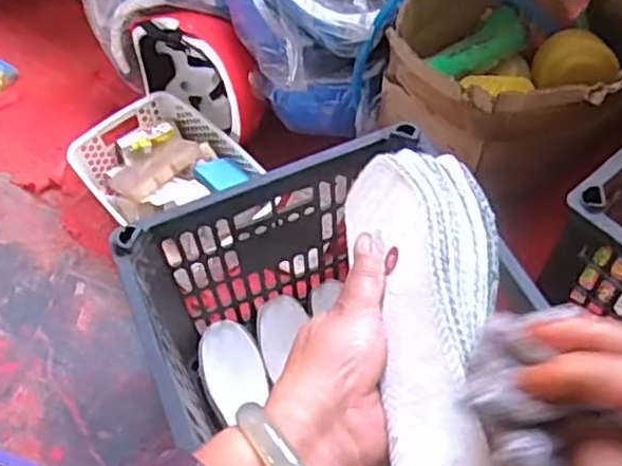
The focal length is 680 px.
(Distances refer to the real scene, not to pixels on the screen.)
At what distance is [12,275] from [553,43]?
0.815m

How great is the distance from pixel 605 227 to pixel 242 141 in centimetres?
53.7

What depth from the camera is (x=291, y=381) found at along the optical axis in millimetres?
316

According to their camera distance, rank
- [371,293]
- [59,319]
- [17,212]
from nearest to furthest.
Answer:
[371,293] → [59,319] → [17,212]

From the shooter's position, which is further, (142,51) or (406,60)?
(142,51)

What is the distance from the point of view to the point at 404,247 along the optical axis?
14.00 inches

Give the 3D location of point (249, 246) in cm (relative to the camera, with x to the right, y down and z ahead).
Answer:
(-7.0, 1.6, 77.2)

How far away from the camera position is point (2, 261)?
1005 mm

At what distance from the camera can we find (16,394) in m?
0.879

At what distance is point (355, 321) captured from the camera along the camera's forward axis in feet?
1.070

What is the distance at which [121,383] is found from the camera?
876 millimetres

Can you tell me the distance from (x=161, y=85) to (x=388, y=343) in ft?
2.871

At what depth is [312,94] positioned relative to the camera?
943mm

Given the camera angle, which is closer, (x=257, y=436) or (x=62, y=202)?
(x=257, y=436)

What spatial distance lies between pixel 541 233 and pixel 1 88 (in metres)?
0.944

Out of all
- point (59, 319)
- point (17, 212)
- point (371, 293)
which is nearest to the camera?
point (371, 293)

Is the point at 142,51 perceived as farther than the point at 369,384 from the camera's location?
Yes

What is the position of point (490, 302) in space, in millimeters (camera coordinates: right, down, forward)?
(86, 34, 325)

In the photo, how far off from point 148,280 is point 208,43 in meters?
0.400

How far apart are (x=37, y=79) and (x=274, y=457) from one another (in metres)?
1.122

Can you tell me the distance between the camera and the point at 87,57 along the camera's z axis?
124.8 cm

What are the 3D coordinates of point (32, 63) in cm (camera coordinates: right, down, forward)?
(-51.0, -30.8, 125.7)

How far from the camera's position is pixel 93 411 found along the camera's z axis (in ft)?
2.805
